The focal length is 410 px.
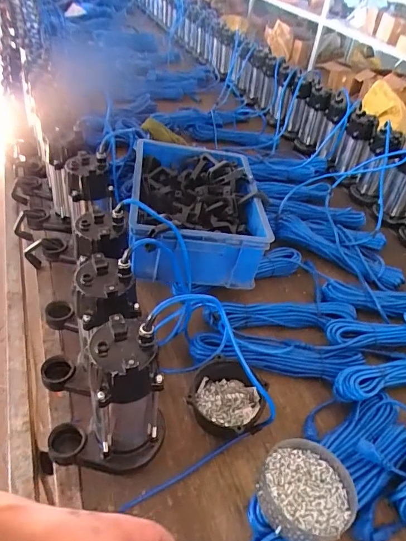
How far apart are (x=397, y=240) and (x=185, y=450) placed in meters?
0.902

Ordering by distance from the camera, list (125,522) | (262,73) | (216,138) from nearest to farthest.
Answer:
(125,522) < (216,138) < (262,73)

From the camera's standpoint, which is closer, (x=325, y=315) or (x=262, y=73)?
(x=325, y=315)

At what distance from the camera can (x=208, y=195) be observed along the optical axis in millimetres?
1018

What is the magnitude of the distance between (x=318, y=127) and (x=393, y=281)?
81.9cm

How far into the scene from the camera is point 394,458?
681 millimetres

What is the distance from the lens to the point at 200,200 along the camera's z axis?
1005mm

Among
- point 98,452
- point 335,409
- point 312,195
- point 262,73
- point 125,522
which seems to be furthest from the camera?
point 262,73

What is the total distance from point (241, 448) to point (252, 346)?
0.642 ft

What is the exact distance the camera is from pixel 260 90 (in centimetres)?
201.9

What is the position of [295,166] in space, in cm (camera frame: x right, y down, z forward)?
(31.6, -35.6, 141.0)

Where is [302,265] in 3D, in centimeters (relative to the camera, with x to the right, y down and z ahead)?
(25.8, -1.2, 106.9)

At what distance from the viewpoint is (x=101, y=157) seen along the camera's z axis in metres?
0.870

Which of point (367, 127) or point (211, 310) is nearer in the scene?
point (211, 310)

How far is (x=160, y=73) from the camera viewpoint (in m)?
1.872

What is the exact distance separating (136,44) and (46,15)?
49.2 cm

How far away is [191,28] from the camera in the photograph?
7.377 feet

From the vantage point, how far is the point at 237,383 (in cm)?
77.0

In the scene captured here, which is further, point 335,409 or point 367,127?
point 367,127

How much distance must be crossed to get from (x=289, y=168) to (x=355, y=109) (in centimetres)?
29.4

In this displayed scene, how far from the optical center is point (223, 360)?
74.9 centimetres

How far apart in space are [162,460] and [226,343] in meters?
0.236

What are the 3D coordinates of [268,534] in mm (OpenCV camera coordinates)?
(89, 359, 560)
